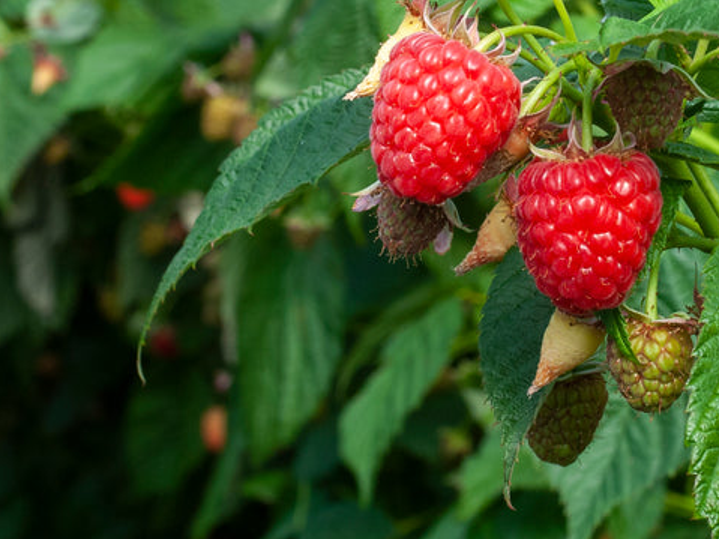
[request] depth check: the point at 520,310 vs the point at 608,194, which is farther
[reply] point at 520,310
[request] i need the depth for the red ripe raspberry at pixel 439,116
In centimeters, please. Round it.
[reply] 20
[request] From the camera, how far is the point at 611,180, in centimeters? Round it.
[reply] 20
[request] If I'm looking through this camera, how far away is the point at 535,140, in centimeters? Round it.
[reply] 22
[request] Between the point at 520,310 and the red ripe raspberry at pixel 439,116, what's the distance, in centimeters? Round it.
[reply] 5
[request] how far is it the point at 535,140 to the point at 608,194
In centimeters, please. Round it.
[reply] 2
